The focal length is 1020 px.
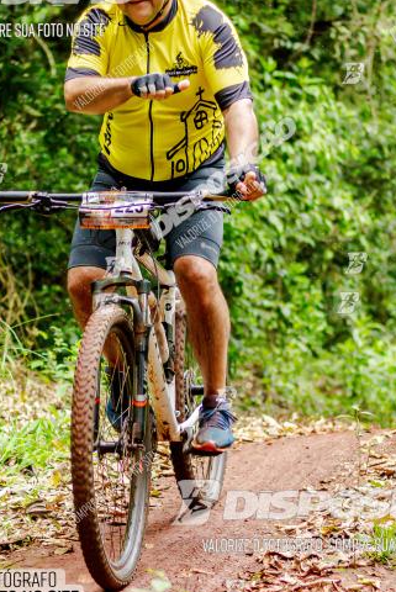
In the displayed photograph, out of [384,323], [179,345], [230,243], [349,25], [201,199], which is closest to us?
[201,199]

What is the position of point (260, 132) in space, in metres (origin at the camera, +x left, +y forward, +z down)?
(-0.56, 9.21, -1.46)

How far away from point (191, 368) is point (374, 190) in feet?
26.2

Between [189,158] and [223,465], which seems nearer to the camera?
[189,158]

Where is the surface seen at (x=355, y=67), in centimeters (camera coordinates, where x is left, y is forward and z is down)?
(-157, 1036, -228)

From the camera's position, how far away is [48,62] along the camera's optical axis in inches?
361

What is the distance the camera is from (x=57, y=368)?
7727 millimetres

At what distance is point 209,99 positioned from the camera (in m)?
4.49

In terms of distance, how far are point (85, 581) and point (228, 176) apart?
1.69 metres

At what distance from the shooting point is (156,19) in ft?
14.0

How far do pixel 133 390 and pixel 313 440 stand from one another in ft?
9.97

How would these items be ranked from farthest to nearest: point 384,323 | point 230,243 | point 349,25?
point 384,323 > point 349,25 > point 230,243

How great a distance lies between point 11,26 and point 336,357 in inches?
213

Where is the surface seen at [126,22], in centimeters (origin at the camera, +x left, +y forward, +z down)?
(30, 431, -114)

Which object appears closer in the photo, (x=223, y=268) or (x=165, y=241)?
(x=165, y=241)

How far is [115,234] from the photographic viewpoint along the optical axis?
13.7 ft

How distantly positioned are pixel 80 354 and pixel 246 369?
6876 millimetres

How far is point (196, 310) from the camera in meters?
4.48

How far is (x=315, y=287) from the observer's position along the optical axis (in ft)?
37.4

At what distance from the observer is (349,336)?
13038 millimetres

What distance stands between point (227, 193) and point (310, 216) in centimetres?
614

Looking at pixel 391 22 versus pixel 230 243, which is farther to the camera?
pixel 391 22

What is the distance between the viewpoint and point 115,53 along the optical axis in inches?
171
